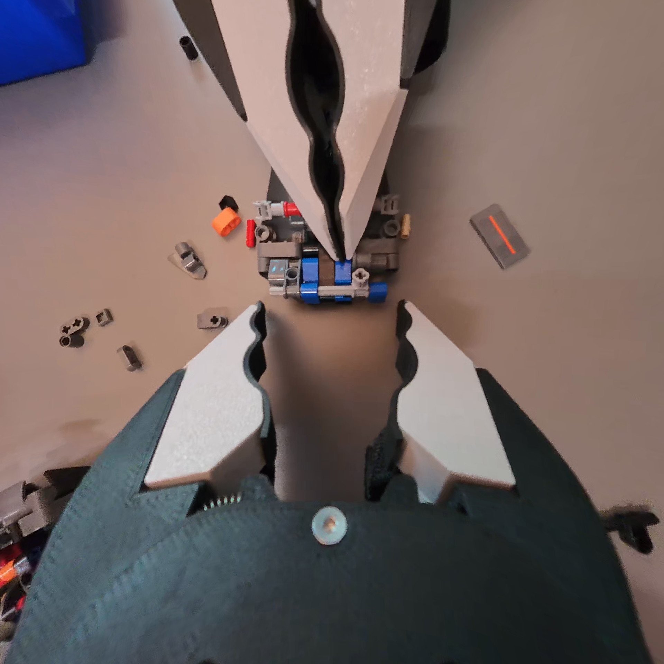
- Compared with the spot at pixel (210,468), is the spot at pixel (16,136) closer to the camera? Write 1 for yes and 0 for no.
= 0
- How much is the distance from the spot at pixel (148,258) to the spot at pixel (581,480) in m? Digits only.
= 0.262
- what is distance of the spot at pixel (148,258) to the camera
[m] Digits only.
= 0.165
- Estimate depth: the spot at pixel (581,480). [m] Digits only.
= 0.138
